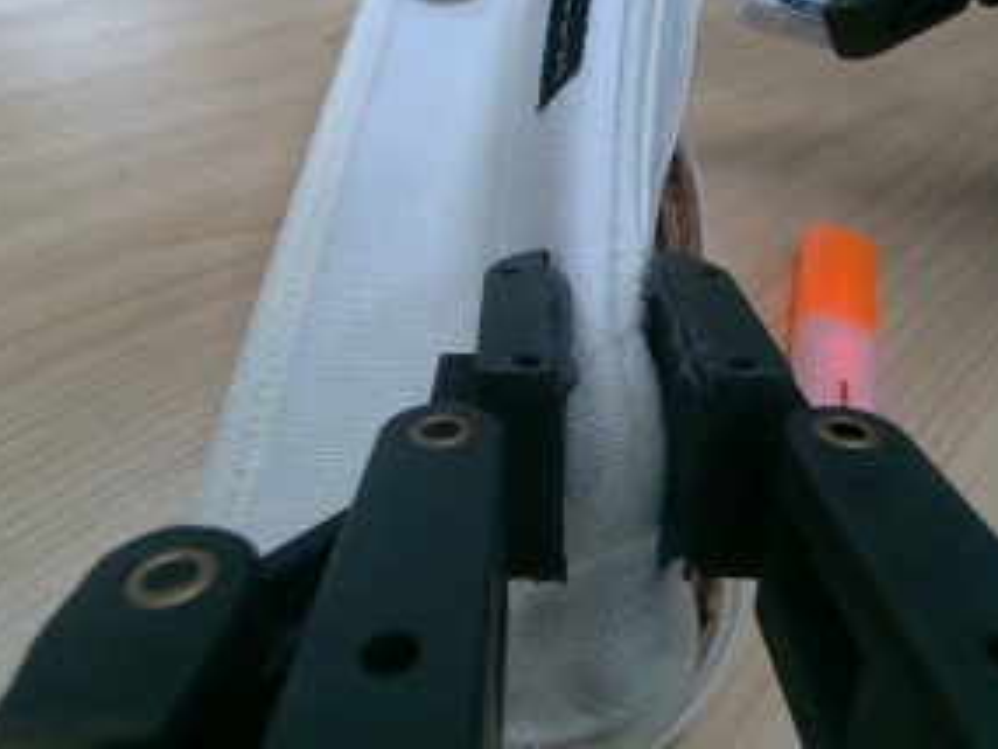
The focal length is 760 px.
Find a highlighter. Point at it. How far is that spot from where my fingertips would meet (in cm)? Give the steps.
Where the fingertips would meet: pixel (621, 343), depth ~ 11.2 cm
Highlighter: pixel (835, 313), depth ~ 22.6 cm
Ahead = object depth - fingertip depth = 22.6 - 11.2 = 11.4 cm
Right of the fingertips ~ 7.4 cm
Down from the fingertips ~ -0.7 cm
Distance = sqrt(ahead**2 + right**2 + down**2) = sqrt(11.4**2 + 7.4**2 + (-0.7)**2) = 13.6 cm
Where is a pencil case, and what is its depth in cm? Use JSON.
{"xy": [495, 152], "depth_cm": 21.6}
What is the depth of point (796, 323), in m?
0.23
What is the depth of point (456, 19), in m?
0.25
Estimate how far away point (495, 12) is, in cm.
25.2
